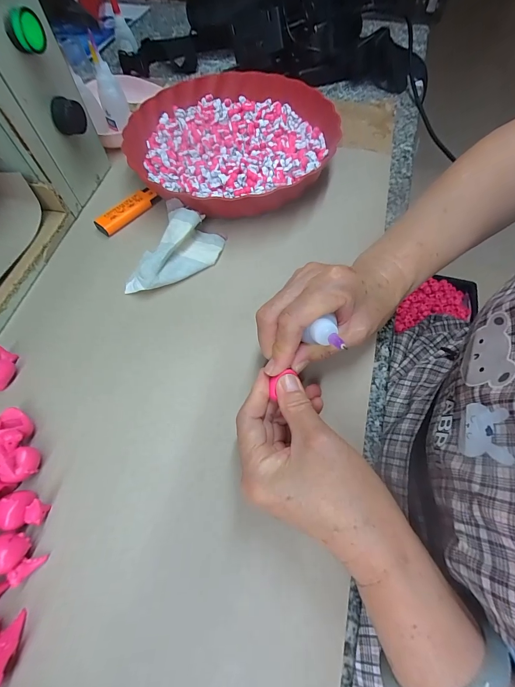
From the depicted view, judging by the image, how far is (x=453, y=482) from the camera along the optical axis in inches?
7.36

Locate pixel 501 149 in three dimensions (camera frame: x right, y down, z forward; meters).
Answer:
(0.225, -0.179, 0.286)

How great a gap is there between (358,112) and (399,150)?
0.10 meters

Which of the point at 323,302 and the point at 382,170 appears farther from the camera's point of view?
the point at 382,170

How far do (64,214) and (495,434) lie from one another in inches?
17.10

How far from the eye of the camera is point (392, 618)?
155mm

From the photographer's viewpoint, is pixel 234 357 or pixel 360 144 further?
pixel 360 144

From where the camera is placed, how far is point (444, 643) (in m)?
0.15

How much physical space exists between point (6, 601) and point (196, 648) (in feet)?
0.42

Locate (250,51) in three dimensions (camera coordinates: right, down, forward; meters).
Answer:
(-0.011, -0.448, 0.476)

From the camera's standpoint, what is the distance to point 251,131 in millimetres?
404

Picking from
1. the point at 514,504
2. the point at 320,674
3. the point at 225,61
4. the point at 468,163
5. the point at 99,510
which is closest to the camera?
the point at 514,504

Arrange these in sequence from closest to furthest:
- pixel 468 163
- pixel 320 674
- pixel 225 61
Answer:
pixel 320 674
pixel 468 163
pixel 225 61

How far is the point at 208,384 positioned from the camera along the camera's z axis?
268 mm

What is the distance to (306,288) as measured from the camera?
215 mm

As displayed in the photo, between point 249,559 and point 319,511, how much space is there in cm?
8.4

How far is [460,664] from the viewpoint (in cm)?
14.5

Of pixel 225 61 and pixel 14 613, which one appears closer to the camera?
pixel 14 613

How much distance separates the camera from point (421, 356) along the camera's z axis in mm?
364

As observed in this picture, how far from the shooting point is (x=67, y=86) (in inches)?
12.61

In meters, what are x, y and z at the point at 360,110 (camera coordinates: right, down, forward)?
(0.154, -0.348, 0.464)

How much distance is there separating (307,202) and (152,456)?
12.36 inches

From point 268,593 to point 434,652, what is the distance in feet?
0.32
